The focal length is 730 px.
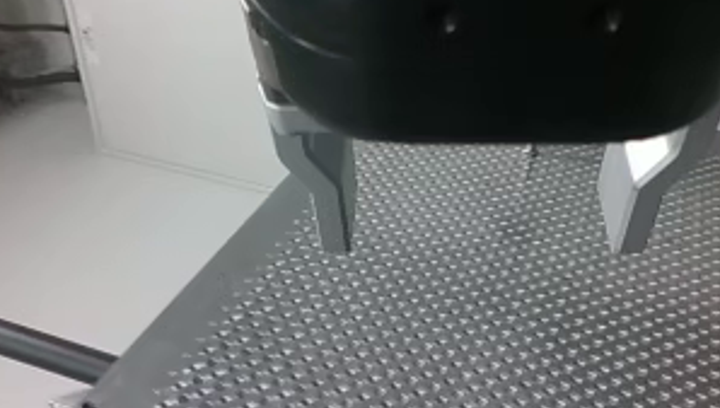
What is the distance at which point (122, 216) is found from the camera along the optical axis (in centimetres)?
197.3

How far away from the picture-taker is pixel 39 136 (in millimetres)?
2286

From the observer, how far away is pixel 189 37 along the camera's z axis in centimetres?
182.7

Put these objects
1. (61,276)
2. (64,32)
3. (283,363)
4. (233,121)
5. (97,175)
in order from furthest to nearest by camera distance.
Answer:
(64,32), (97,175), (233,121), (61,276), (283,363)

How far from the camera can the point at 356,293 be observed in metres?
0.690

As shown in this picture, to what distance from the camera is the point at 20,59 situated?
7.639ft

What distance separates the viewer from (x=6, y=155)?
220.2cm

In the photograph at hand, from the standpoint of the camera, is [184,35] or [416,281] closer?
[416,281]

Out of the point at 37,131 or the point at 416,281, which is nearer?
the point at 416,281

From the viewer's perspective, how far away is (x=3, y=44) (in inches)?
89.45

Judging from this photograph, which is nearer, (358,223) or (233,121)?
(358,223)

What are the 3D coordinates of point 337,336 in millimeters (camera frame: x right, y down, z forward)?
(-20, 116, 646)

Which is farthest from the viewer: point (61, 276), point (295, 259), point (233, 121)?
point (233, 121)

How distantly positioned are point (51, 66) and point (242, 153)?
798 millimetres

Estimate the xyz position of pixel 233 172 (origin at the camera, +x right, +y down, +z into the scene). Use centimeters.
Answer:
(-34.2, -8.6, 203.6)

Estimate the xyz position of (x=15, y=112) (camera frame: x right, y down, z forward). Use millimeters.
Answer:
(-1064, -286, 2400)

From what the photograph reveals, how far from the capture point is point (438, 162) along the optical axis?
877 mm

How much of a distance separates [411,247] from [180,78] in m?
1.321

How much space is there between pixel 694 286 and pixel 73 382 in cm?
134.1

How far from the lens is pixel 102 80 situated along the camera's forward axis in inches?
78.99

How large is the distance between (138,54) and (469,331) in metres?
1.504

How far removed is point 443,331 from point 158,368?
0.240 metres

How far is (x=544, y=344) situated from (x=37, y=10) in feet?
6.791
